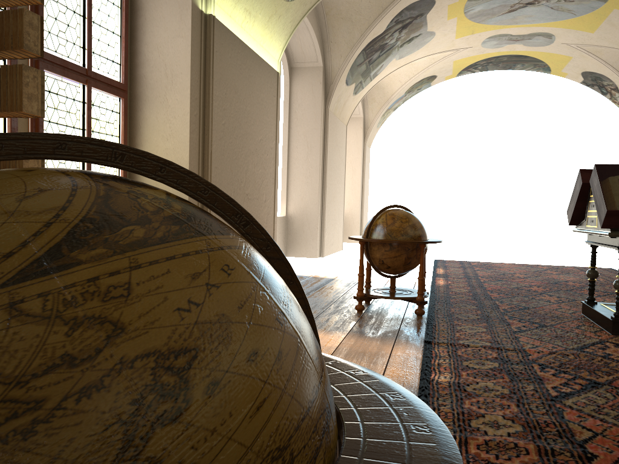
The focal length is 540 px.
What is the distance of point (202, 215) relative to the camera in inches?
32.2

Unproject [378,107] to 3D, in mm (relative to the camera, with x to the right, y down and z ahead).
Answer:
(2834, -5550, 21944)

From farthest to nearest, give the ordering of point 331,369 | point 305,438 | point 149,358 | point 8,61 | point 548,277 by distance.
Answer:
point 548,277 > point 8,61 > point 331,369 > point 305,438 > point 149,358

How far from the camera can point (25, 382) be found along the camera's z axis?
50cm

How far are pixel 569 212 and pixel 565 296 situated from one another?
2086 mm

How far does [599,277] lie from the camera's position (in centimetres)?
1191

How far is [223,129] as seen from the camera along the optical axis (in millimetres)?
7936

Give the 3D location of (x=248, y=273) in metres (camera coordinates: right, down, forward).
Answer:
(-0.09, 0.04, 0.75)

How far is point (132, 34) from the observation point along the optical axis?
23.6ft

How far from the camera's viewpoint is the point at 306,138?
1476 cm

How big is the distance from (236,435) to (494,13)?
18.1 m

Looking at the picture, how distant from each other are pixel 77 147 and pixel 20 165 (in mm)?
2513

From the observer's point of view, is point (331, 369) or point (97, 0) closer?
point (331, 369)

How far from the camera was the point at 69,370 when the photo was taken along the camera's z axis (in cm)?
52

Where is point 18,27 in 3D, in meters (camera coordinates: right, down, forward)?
(-1.62, -1.20, 2.97)

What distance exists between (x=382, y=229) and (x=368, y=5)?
8592mm

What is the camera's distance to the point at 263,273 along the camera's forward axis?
801 millimetres

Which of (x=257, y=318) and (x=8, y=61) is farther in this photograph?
(x=8, y=61)

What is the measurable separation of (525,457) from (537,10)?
646 inches

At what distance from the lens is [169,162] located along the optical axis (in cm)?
93

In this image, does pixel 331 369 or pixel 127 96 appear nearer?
pixel 331 369

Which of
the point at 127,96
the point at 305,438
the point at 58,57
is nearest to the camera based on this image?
the point at 305,438

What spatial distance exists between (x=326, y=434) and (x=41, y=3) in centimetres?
328
